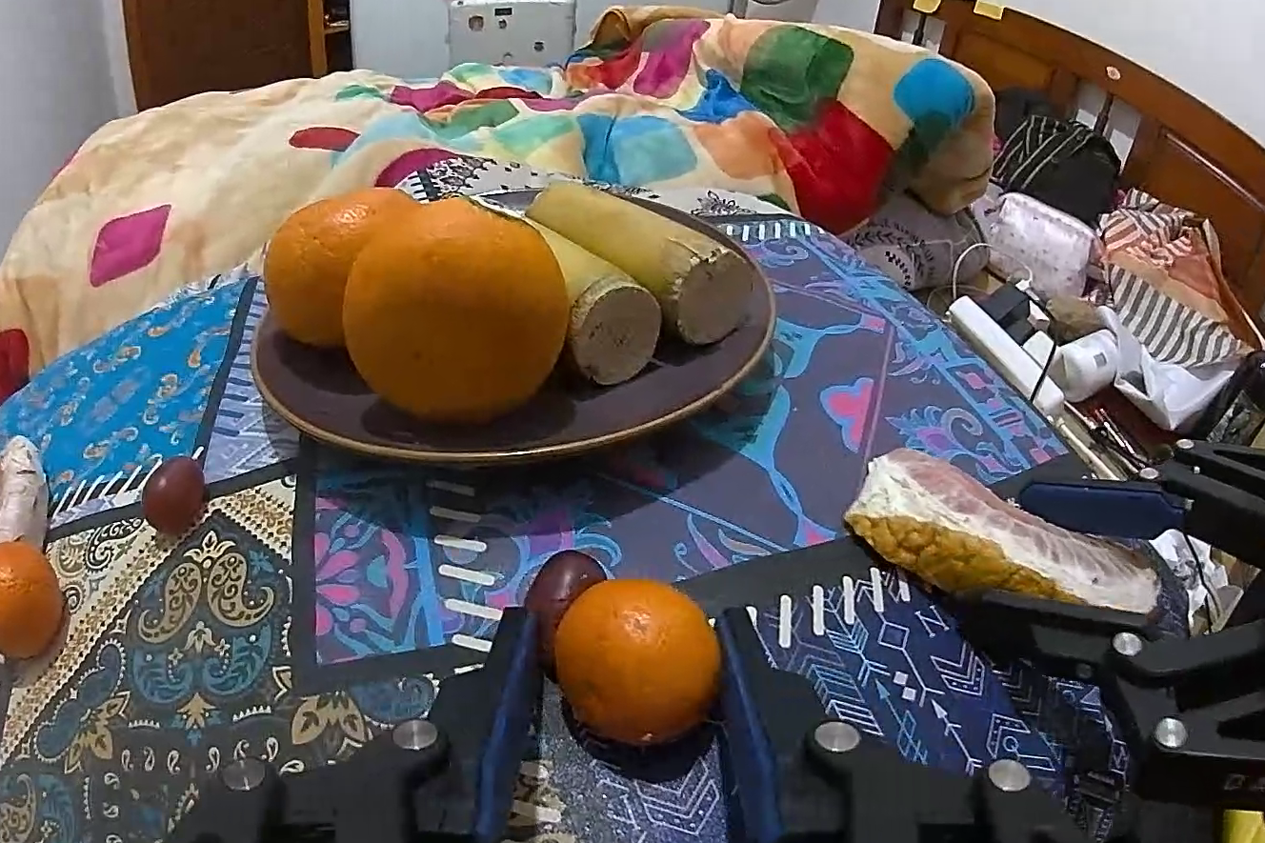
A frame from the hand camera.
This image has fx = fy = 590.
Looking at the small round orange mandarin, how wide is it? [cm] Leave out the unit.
3.1

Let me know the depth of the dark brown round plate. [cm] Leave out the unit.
16.0

